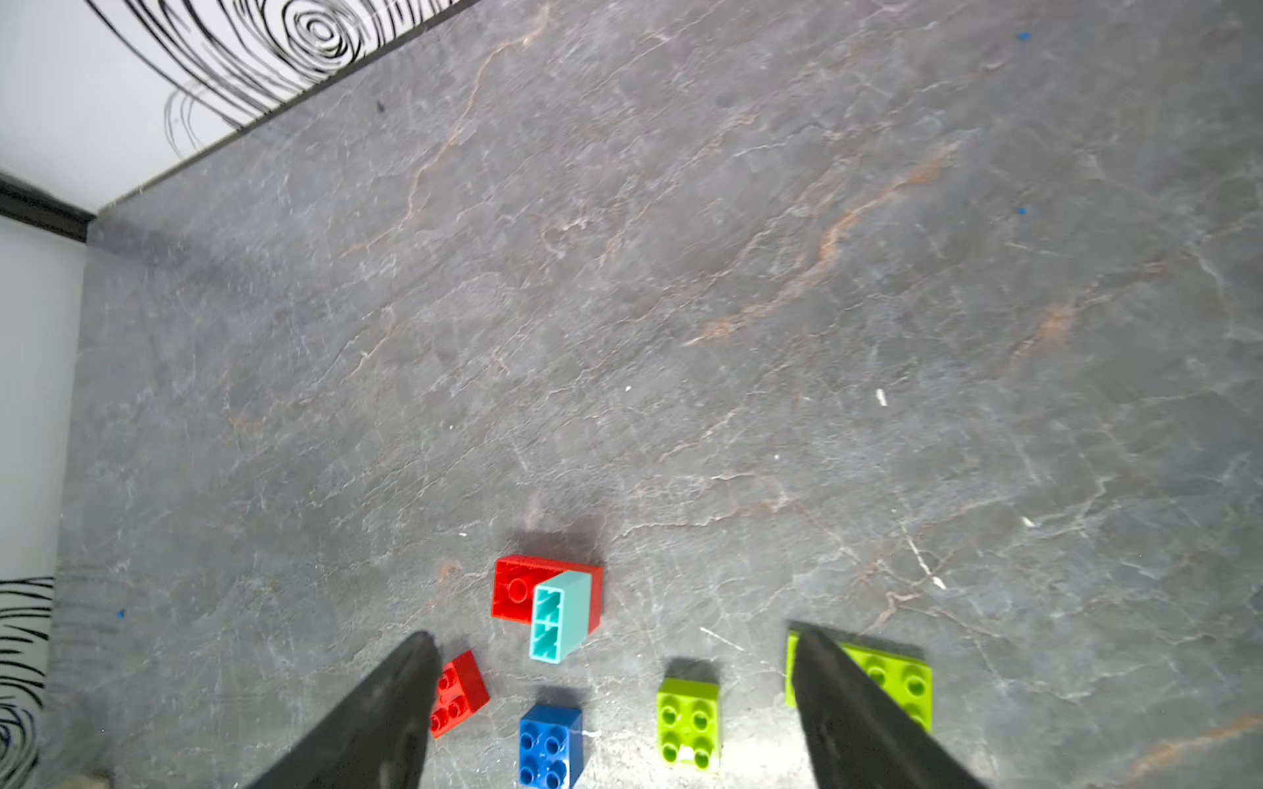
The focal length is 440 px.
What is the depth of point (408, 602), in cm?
31.3
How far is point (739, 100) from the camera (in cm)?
29.2
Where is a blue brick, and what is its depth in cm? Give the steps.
Pixel: (550, 732)
Edge pixels: (520, 746), (581, 746)
Span in the image = 581 − 520 = 61 px
True span ≈ 3.5 cm
Distance = focal length × true span ÷ span in the image = 440 × 3.5 ÷ 61 = 25.2 cm
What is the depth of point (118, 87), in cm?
44.1
